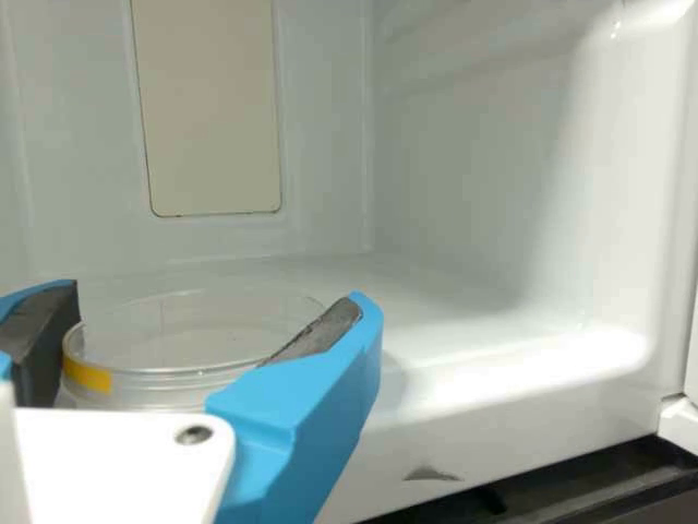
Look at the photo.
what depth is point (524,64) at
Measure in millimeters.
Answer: 214
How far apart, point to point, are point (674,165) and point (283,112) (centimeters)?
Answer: 24.5
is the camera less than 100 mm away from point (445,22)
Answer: No.
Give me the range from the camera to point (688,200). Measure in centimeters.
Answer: 16.1
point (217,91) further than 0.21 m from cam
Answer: Yes.
